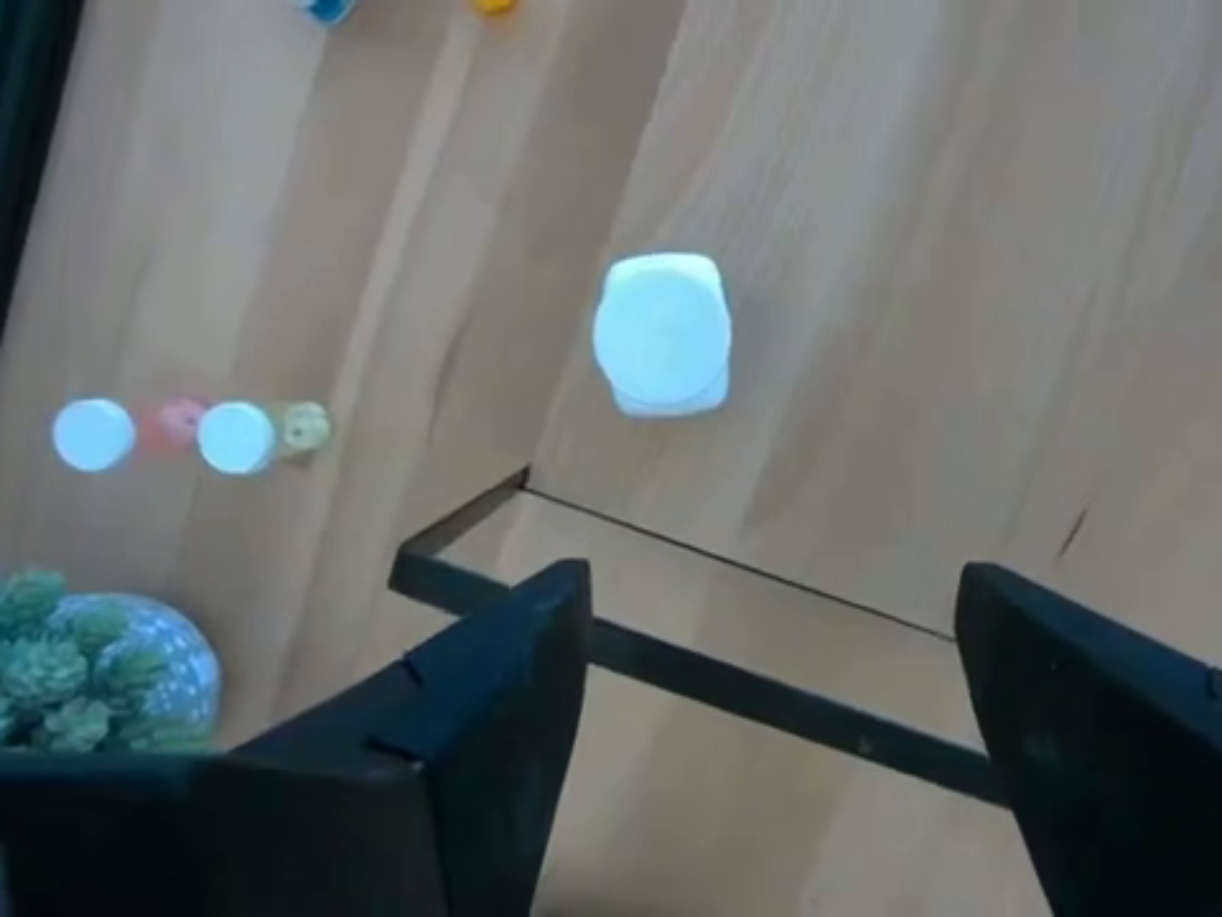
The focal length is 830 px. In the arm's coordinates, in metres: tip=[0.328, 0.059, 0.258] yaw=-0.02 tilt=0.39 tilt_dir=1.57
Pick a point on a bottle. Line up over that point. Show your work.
Bottle: pixel (253, 434)
Spot straight below the gripper: (733, 538)
Offset right in the image ≈ -0.183 m
Offset up in the image ≈ 0.041 m
Image right, in the arm's axes = (cos(yaw), sin(yaw)) = (cos(-0.02), sin(-0.02)) = (1.000, -0.020)
Image up, in the arm's axes = (-sin(yaw), cos(yaw)) = (0.020, 1.000)
Move = offset right × image right + offset up × image up = -0.183 × (1.000, -0.020) + 0.041 × (0.020, 1.000) = (-0.182, 0.045) m
Target = tip + move = (0.328, 0.059) + (-0.182, 0.045) = (0.146, 0.104) m
Distance to move = √((-0.182)² + 0.045²) = 0.187 m
Lined up already (within 0.02 m)? 0.187 ≥ 0.02, so no
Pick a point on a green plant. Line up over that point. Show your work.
Green plant: pixel (11, 676)
Spot straight below the gripper: (733, 538)
Offset right in the image ≈ -0.248 m
Offset up in the image ≈ -0.043 m
Image right, in the arm's axes = (cos(yaw), sin(yaw)) = (cos(-0.02), sin(-0.02)) = (1.000, -0.020)
Image up, in the arm's axes = (-sin(yaw), cos(yaw)) = (0.020, 1.000)
Move = offset right × image right + offset up × image up = -0.248 × (1.000, -0.020) + (-0.043) × (0.020, 1.000) = (-0.249, -0.038) m
Target = tip + move = (0.328, 0.059) + (-0.249, -0.038) = (0.079, 0.021) m
Distance to move = √((-0.249)² + (-0.038)²) = 0.252 m
Lined up already (within 0.02 m)? 0.252 ≥ 0.02, so no
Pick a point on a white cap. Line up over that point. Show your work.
White cap: pixel (95, 431)
Spot straight below the gripper: (733, 538)
Offset right in the image ≈ -0.243 m
Offset up in the image ≈ 0.043 m
Image right, in the arm's axes = (cos(yaw), sin(yaw)) = (cos(-0.02), sin(-0.02)) = (1.000, -0.020)
Image up, in the arm's axes = (-sin(yaw), cos(yaw)) = (0.020, 1.000)
Move = offset right × image right + offset up × image up = -0.243 × (1.000, -0.020) + 0.043 × (0.020, 1.000) = (-0.242, 0.048) m
Target = tip + move = (0.328, 0.059) + (-0.242, 0.048) = (0.086, 0.107) m
Distance to move = √((-0.242)² + 0.048²) = 0.247 m
Lined up already (within 0.02 m)? 0.247 ≥ 0.02, so no
